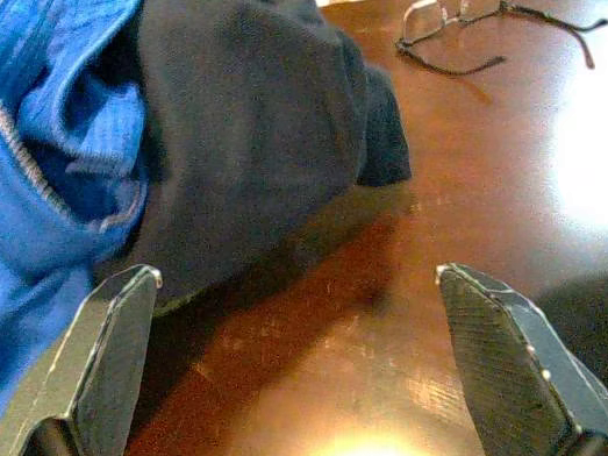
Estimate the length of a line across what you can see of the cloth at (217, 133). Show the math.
True size ≈ 12.8 cm
Edge pixels: (145, 2), (277, 241)
Size in pixels = √((277 - 145)² + (241 - 2)²) = 273 px
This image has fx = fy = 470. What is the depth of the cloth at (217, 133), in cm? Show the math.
Distance from the camera = focal length · true size / size in pixels = 470 · 12.8 / 273 = 22.0 cm
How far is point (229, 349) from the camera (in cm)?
28.5
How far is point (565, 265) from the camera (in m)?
0.252
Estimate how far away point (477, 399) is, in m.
0.092
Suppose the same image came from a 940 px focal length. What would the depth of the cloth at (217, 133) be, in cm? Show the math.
Distance from the camera = focal length · true size / size in pixels = 940 · 12.8 / 273 = 44.1 cm
